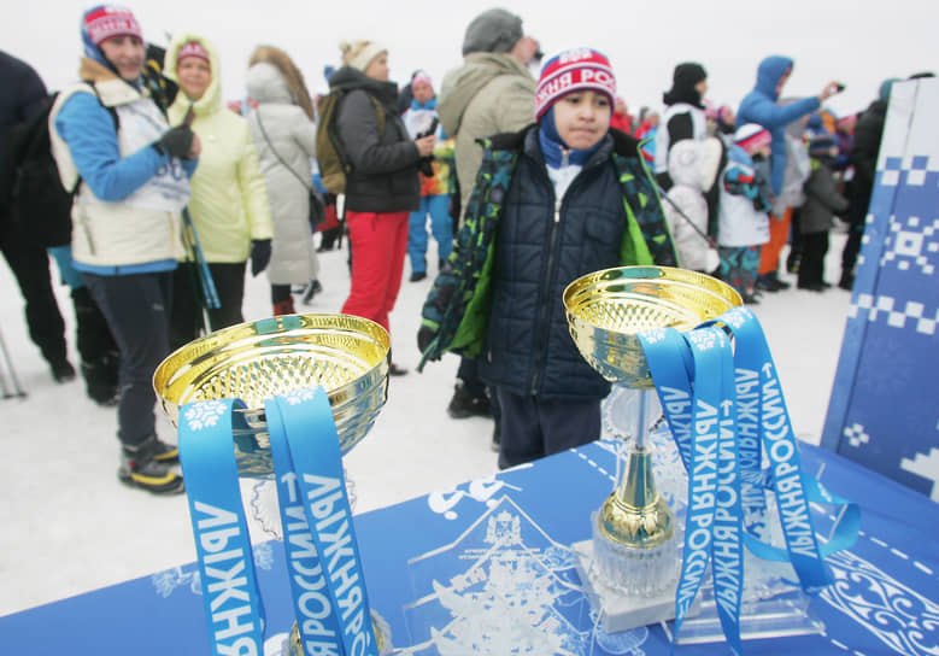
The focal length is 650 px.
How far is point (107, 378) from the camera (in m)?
2.917
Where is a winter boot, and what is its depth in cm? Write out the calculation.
Pixel: (151, 467)
Edge pixels: (121, 452), (182, 482)
Span in the image = sqrt((182 - 121)^2 + (482 - 452)^2) = 68 px
Real span ≈ 23.6 cm
Depth = focal length * real span / span in the image = 650 * 23.6 / 68 = 225.6 cm
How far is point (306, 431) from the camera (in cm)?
71.1
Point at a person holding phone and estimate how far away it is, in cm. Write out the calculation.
Pixel: (125, 218)
Edge pixels: (107, 5), (151, 490)
Span in the image = sqrt((151 - 107)^2 + (490 - 5)^2) = 487 px
Real span ≈ 147.8 cm
Depth = focal length * real span / span in the image = 650 * 147.8 / 487 = 197.3 cm
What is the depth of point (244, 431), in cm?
73.1
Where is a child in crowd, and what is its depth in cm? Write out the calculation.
Pixel: (540, 251)
Edge pixels: (500, 464), (587, 48)
Span in the image = sqrt((587 - 500)^2 + (464 - 48)^2) = 425 px
Real span ≈ 110.9 cm
Depth = focal length * real span / span in the image = 650 * 110.9 / 425 = 169.6 cm
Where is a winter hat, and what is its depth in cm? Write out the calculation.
Pixel: (574, 77)
Edge pixels: (535, 89), (611, 66)
Span in the image = sqrt((611 - 535)^2 + (89 - 66)^2) = 79 px
Real span ≈ 18.6 cm
Depth = focal length * real span / span in the image = 650 * 18.6 / 79 = 153.0 cm
